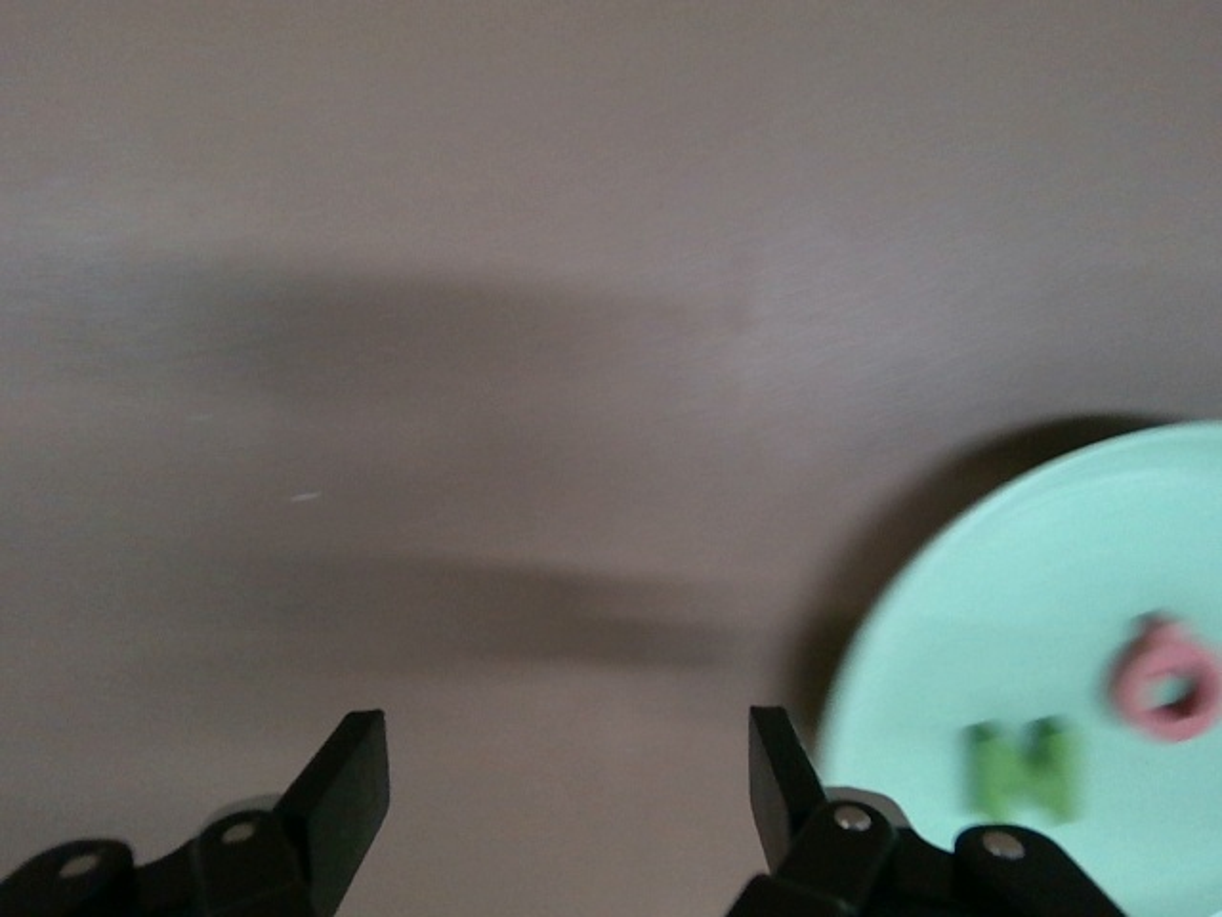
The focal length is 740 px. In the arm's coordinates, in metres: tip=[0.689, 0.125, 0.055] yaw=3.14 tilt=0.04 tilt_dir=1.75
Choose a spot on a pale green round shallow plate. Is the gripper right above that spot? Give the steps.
Pale green round shallow plate: at (1007, 621)
Going straight down, the gripper lands at: (575, 632)
Error right in the image ≈ 0.129 m
Error up in the image ≈ 0.001 m
Image right, in the arm's axes = (cos(yaw), sin(yaw)) = (cos(3.14), sin(3.14)) = (-1.000, 0.002)
Image up, in the arm's axes = (-sin(yaw), cos(yaw)) = (-0.002, -1.000)
Move = error right × image right + error up × image up = 0.129 × (-1.000, 0.002) + 0.001 × (-0.002, -1.000) = (-0.129, -0.001) m
Goal = tip + move = (0.689, 0.125) + (-0.129, -0.001) = (0.560, 0.124) m
Distance to move = √((-0.129)² + (-0.001)²) = 0.129 m
Lined up (within 0.02 m)? 0.129 ≥ 0.02, so no
